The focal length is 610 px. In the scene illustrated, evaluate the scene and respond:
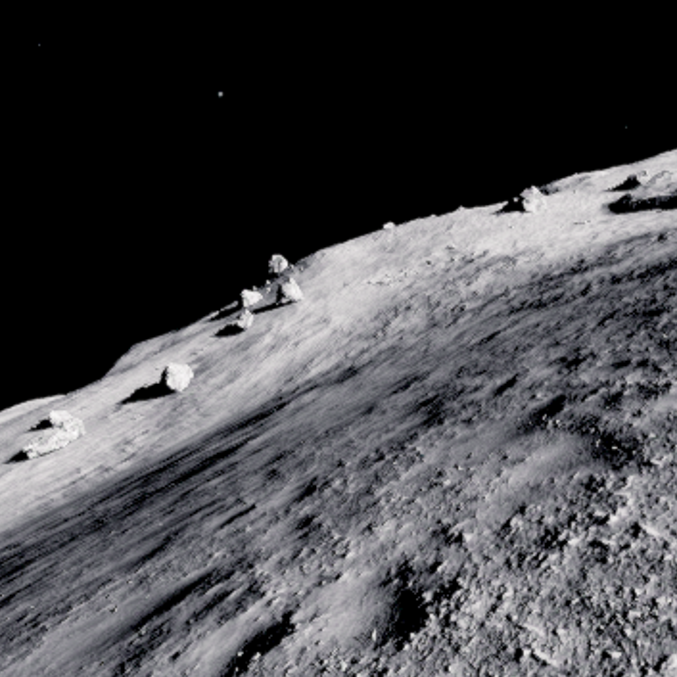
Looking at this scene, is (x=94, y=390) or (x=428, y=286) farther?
(x=94, y=390)

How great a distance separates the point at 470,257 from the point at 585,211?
67.6 ft

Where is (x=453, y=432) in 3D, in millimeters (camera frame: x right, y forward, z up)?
(1421, 7608, -1111)

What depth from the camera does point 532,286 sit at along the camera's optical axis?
30167 mm

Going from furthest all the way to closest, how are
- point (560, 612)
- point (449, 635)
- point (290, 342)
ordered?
point (290, 342), point (449, 635), point (560, 612)

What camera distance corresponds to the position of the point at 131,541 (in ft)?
32.3

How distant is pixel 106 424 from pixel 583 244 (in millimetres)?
35562

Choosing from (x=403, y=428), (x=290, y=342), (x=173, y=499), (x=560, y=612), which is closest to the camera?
(x=560, y=612)

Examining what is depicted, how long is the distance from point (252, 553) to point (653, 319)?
269 inches

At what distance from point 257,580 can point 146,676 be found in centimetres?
114

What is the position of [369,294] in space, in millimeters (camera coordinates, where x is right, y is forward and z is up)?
(2932, 56159, 4241)

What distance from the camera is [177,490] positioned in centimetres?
1402

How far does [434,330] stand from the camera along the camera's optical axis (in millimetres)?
30376

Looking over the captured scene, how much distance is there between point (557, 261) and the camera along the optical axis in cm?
3703

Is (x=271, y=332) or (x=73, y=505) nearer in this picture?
(x=73, y=505)

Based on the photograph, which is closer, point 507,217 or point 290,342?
point 290,342

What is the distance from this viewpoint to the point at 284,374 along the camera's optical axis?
40.1m

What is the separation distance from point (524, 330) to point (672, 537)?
12.1 meters

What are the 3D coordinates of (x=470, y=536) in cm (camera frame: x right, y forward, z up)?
(95, 450, -137)

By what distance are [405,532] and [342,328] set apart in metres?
41.4

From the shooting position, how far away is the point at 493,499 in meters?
4.95

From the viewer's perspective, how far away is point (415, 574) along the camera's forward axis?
428 cm

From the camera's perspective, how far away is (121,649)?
5.18 m
